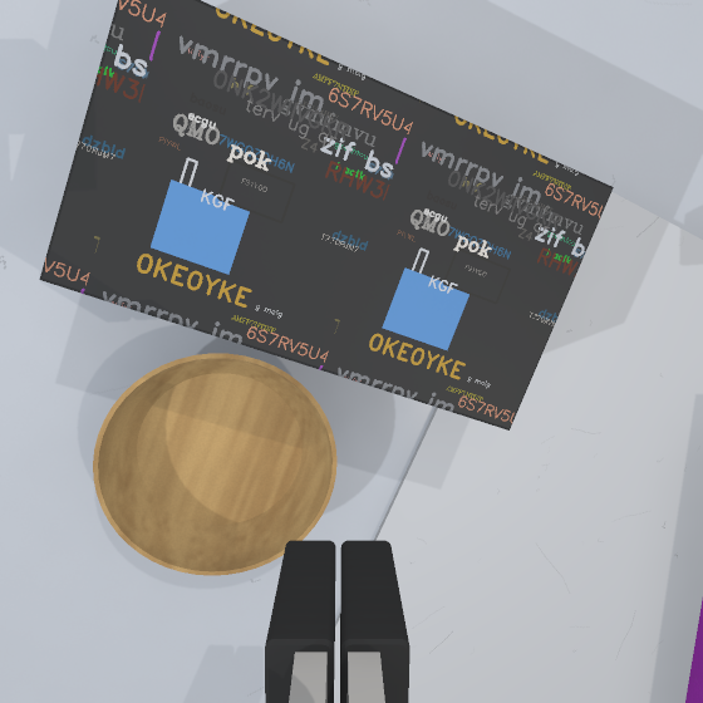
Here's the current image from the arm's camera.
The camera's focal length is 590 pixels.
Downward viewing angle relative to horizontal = 74 degrees
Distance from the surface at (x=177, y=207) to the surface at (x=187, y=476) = 4.0 inches
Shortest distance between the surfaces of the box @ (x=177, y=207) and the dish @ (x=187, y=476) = 0.4 inches
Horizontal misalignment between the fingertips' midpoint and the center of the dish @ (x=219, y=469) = 1.2 inches
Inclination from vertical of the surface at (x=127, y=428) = 35 degrees
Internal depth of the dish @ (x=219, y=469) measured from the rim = 0.6 inches
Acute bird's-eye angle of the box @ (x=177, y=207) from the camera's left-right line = 21 degrees
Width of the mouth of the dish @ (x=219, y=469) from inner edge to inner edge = 2.9 inches
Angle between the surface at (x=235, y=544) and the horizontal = 57 degrees
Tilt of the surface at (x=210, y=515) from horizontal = 0 degrees
